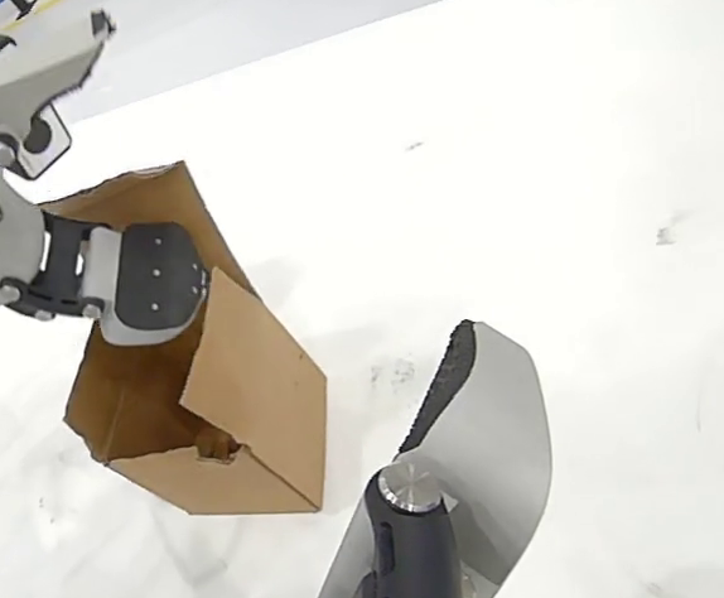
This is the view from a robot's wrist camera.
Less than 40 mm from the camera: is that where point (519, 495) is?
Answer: nope
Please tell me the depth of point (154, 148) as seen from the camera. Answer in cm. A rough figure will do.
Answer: 57 cm
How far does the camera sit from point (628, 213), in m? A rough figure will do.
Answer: 0.34 m
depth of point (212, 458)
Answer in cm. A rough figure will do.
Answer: 27 cm
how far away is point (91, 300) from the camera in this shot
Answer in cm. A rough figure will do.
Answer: 23 cm
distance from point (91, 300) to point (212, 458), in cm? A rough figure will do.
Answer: 10 cm
